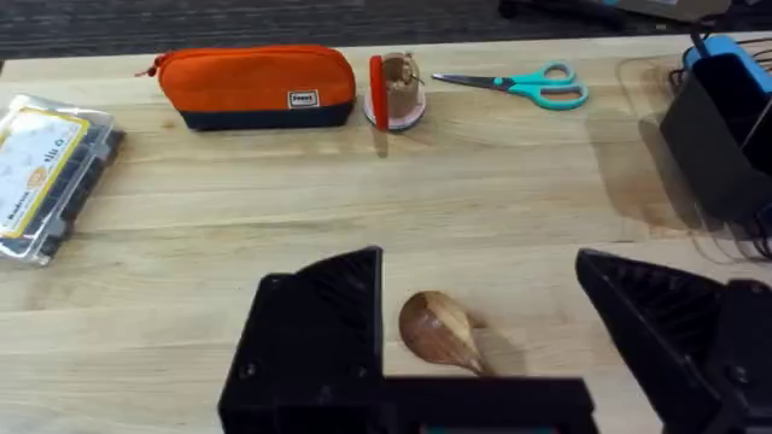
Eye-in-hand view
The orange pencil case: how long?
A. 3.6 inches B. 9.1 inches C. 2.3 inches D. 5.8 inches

B

